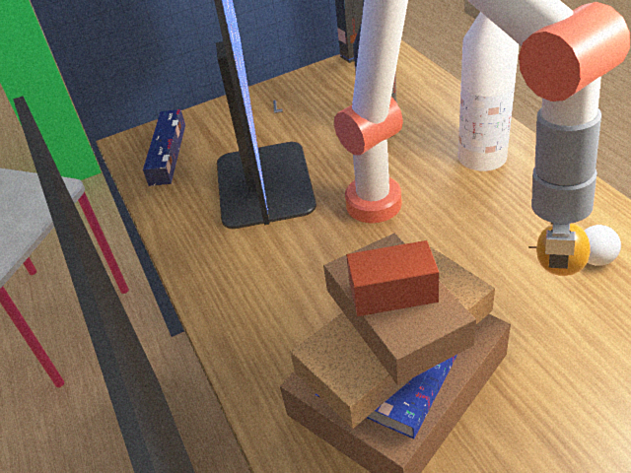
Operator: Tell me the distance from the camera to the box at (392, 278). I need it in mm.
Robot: 720 mm
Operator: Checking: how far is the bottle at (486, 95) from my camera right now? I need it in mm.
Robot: 1097 mm
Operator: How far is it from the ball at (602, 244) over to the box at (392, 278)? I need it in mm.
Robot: 419 mm
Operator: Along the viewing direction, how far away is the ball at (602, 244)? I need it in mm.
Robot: 971 mm
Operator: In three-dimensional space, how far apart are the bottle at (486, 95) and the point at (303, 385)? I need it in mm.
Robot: 576 mm
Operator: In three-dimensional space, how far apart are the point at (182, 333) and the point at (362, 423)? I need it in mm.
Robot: 1379 mm
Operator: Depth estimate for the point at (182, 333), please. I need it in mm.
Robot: 2083 mm
